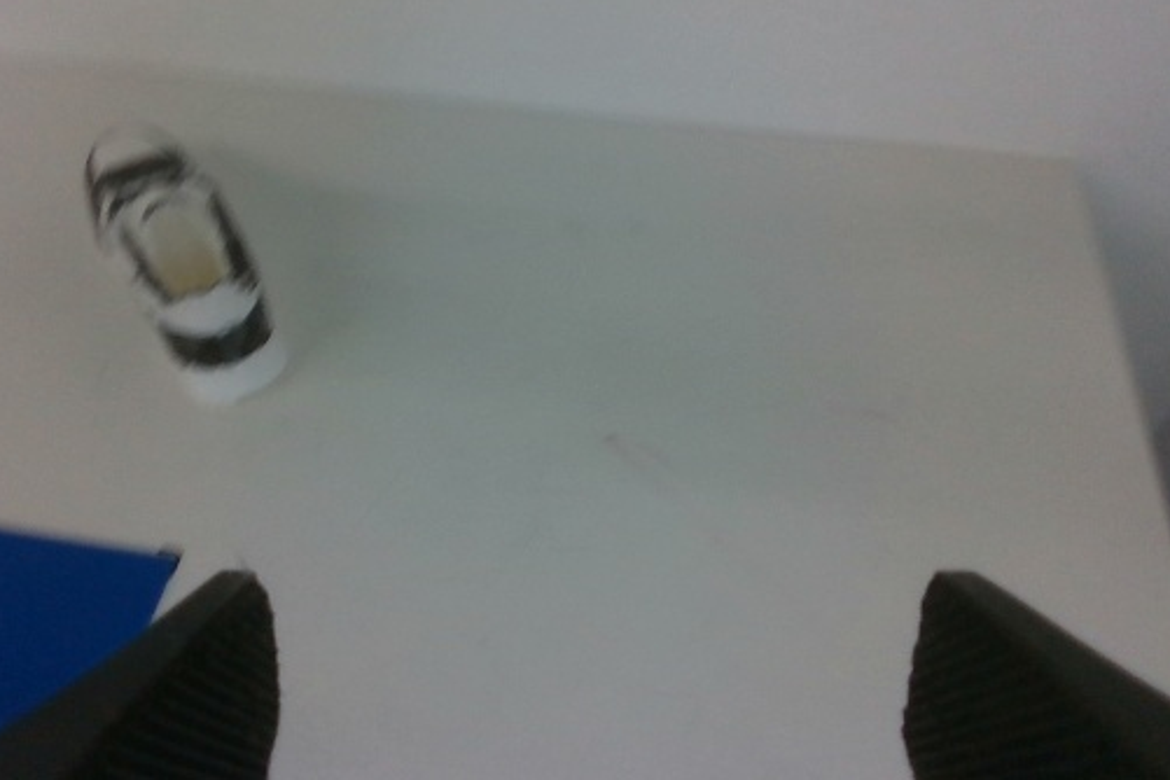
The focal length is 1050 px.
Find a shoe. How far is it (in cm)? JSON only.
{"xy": [171, 241], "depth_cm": 41.7}
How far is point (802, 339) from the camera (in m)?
0.486
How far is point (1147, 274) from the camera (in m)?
0.632
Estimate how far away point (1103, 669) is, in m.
0.093
